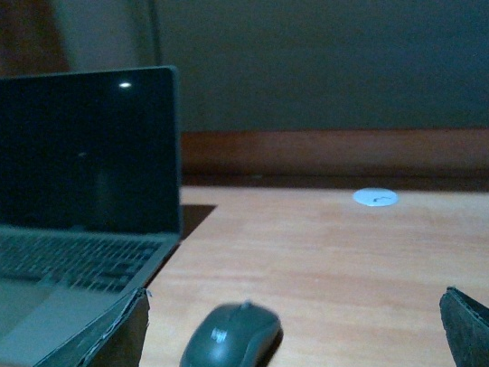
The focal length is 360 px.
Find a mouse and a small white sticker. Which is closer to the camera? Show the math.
Mouse: at (230, 352), depth ≈ 24.8 cm
Small white sticker: at (375, 198), depth ≈ 54.9 cm
Depths: 24.8 < 54.9
Closer: mouse
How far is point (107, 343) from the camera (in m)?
0.077
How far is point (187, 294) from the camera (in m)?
0.364
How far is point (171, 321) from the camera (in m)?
0.328
